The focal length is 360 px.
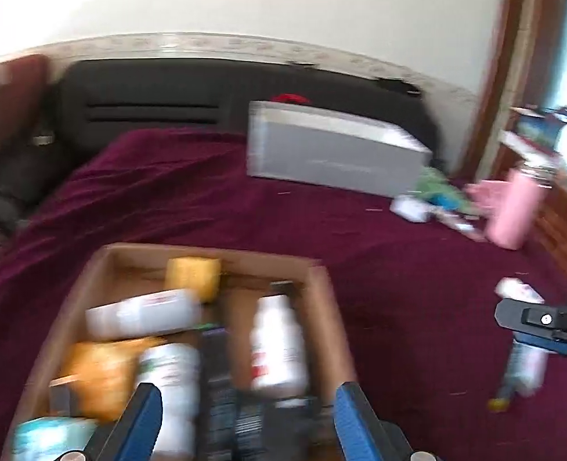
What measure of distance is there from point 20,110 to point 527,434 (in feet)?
5.840

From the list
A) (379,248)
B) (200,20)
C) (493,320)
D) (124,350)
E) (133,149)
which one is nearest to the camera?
(124,350)

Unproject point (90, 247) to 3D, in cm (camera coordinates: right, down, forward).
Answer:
(-20.0, 1.1, 33.4)

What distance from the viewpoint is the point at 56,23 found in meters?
1.298

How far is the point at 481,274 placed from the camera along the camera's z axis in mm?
448

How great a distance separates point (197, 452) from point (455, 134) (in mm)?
2059

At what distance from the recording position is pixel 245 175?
1.803 ft

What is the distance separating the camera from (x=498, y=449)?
0.217 m

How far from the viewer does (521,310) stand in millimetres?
149

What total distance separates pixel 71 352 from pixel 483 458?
1.076 feet

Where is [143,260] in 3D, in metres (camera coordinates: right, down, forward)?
(-0.125, 0.025, 0.300)

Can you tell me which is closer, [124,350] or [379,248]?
[124,350]

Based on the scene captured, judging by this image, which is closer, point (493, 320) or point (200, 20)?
point (493, 320)

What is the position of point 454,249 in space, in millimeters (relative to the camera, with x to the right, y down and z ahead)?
(258, 19, 492)

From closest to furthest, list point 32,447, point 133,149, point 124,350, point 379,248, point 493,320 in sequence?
point 32,447
point 124,350
point 493,320
point 379,248
point 133,149

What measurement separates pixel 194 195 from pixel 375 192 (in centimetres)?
29.3

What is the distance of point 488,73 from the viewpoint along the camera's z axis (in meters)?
1.435

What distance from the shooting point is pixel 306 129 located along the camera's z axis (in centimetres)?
51.9

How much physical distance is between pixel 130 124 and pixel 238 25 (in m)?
0.684

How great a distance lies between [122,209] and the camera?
1.311 feet

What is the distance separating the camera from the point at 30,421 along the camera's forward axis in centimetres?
13.9

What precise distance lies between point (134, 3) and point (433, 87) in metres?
1.526

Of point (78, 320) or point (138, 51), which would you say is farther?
point (138, 51)
